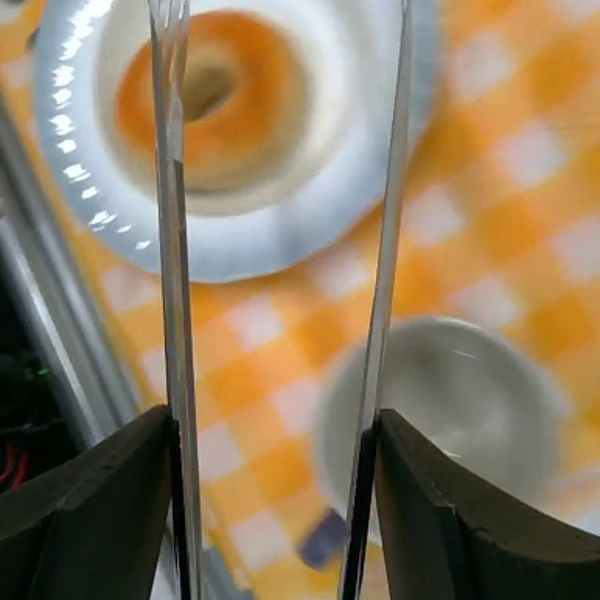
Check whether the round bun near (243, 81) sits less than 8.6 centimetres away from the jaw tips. Nope
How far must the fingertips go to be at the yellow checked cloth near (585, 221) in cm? About 19.2 centimetres
